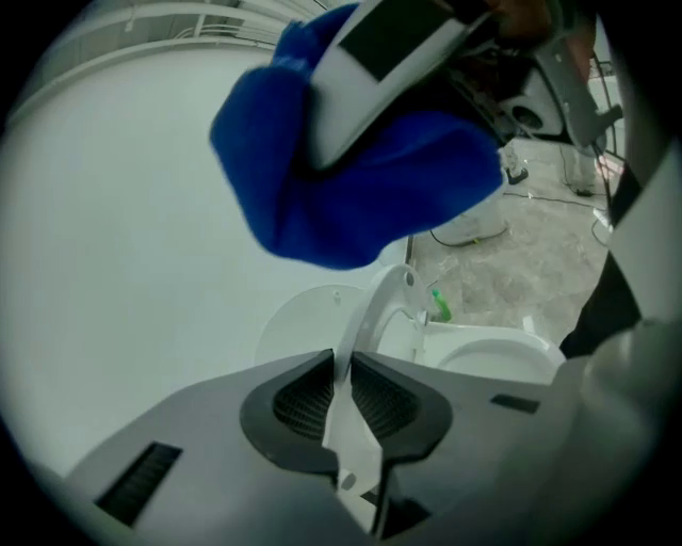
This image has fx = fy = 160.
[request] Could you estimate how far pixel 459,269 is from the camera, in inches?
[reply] 38 inches
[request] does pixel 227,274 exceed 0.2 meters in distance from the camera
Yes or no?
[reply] yes
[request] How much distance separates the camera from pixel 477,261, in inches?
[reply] 35 inches
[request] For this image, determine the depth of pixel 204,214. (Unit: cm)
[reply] 39 centimeters
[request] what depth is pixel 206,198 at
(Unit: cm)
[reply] 40 centimeters
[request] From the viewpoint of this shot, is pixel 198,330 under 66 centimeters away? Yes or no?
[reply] yes
